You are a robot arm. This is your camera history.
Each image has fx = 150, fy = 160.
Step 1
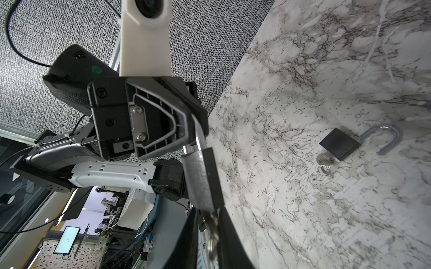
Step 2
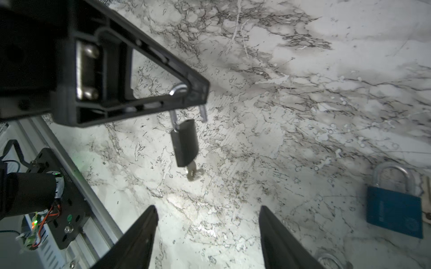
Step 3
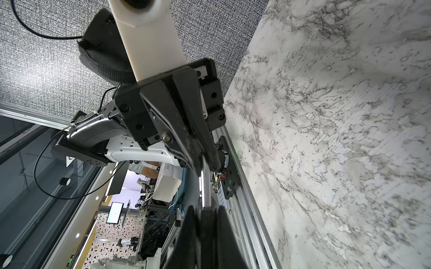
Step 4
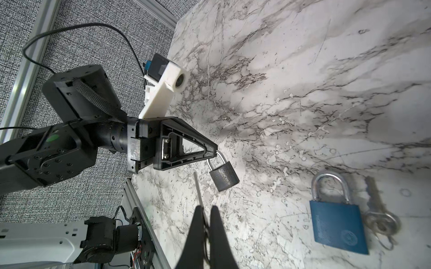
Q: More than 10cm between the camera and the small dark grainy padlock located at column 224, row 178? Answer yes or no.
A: Yes
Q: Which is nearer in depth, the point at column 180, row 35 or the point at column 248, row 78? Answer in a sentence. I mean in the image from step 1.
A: Weighing the point at column 180, row 35 against the point at column 248, row 78 for camera distance, the nearer is the point at column 248, row 78.
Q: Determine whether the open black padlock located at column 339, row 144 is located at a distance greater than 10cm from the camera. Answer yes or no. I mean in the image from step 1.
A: Yes
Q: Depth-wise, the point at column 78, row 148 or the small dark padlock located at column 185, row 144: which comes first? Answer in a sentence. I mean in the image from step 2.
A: Between the point at column 78, row 148 and the small dark padlock located at column 185, row 144, the one that comes first in depth is the small dark padlock located at column 185, row 144.
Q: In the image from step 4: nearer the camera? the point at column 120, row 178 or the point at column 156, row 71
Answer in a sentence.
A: Looking at the point at column 120, row 178 and the point at column 156, row 71, the camera sits closer to the point at column 156, row 71.
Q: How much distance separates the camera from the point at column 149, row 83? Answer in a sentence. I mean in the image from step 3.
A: From the lens, the point at column 149, row 83 is about 12.3cm away.
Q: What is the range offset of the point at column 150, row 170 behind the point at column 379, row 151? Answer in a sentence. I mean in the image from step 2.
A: The additional distance from the camera to the point at column 150, row 170, beyond the point at column 379, row 151, is 7.8cm.
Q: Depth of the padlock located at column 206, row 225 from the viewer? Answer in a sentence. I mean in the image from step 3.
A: The padlock located at column 206, row 225 has a depth from the camera of 7.7cm.
